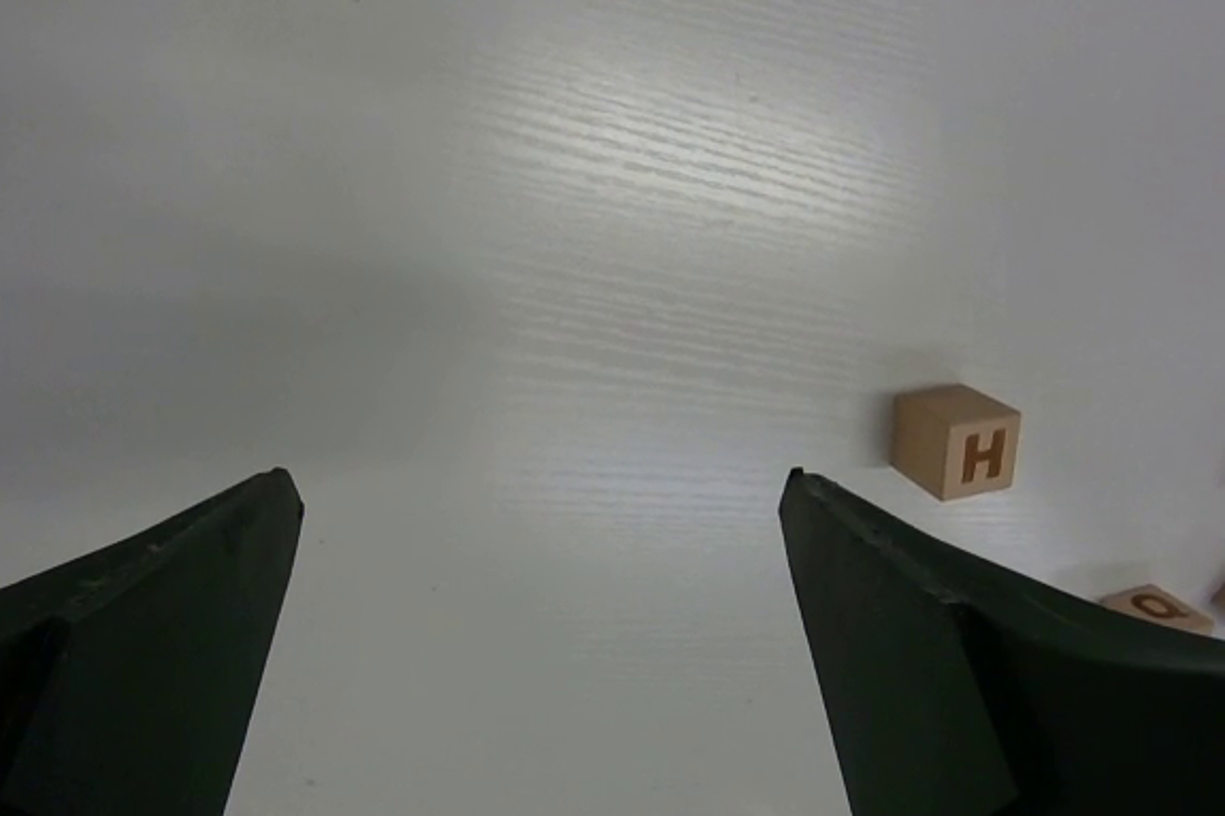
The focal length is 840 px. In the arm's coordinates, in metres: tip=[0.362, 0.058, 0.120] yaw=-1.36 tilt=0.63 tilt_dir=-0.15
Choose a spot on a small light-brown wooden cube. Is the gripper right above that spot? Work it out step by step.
Small light-brown wooden cube: at (955, 439)
Where the gripper would land: (455, 349)
Error right in the picture ≈ 0.164 m
Error up in the picture ≈ -0.037 m
Picture right, in the arm's axes = (cos(yaw), sin(yaw)) = (cos(-1.36), sin(-1.36)) = (0.209, -0.978)
Picture up, in the arm's axes = (-sin(yaw), cos(yaw)) = (0.978, 0.209)
Move = error right × picture right + error up × picture up = 0.164 × (0.209, -0.978) + (-0.037) × (0.978, 0.209) = (-0.002, -0.168) m
Goal = tip + move = (0.362, 0.058) + (-0.002, -0.168) = (0.360, -0.110) m
Distance to move = √((-0.002)² + (-0.168)²) = 0.168 m
Lined up (within 0.02 m)? 0.168 ≥ 0.02, so no
